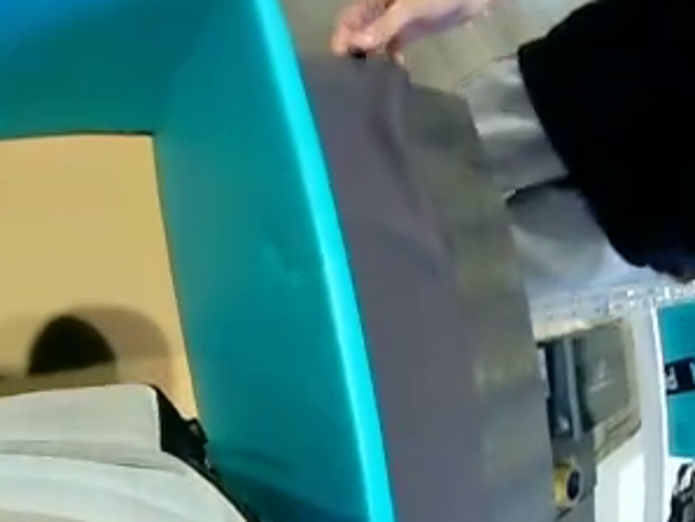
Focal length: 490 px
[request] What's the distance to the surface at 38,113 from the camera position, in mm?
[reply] about 200 millimetres
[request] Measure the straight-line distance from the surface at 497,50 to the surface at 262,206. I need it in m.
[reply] about 2.475 metres
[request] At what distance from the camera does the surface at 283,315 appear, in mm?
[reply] about 159 millimetres
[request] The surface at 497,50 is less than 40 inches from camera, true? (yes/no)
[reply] no
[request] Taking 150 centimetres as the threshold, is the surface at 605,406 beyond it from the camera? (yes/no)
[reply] no
